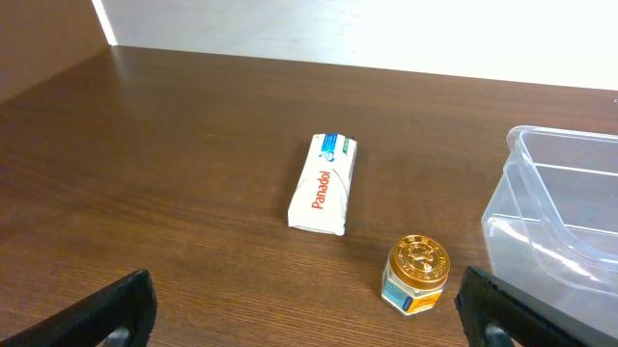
Grasp planning: width of the container near [417, 268]? Answer in centimeters. Format: JSON Answer: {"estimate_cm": 3.9}
Report the longest visible dimension of the container near [417, 268]. Answer in centimeters. Format: JSON Answer: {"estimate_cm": 6.0}
If I'm looking through this camera, how far away is the container near [417, 268]? Answer in centimeters. Format: JSON Answer: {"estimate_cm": 20.9}
